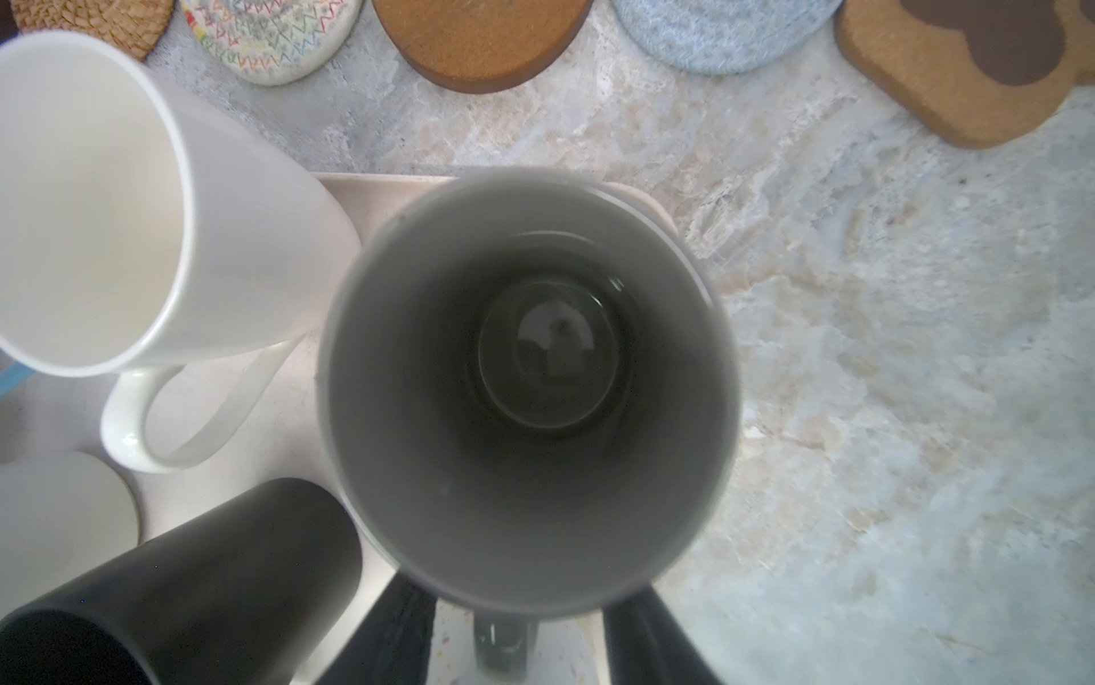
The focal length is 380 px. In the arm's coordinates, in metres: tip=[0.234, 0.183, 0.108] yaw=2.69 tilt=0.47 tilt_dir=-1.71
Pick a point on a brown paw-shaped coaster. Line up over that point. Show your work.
Brown paw-shaped coaster: at (910, 46)
Where the gripper would land: (544, 448)
Gap right in the image ≈ 0.148 m
Gap up in the image ≈ 0.160 m
Image right, in the arm's axes = (cos(yaw), sin(yaw)) = (cos(2.69), sin(2.69)) = (-0.900, 0.436)
Image up, in the arm's axes = (-sin(yaw), cos(yaw)) = (-0.436, -0.900)
Move = gap right × image right + gap up × image up = 0.148 × (-0.900, 0.436) + 0.160 × (-0.436, -0.900) = (-0.203, -0.079) m
New position = tip + move = (0.234, 0.183) + (-0.203, -0.079) = (0.031, 0.104) m
Distance to move = √((-0.203)² + (-0.079)²) = 0.218 m
Lined up to begin with (within 0.02 m)? 0.218 ≥ 0.02, so no
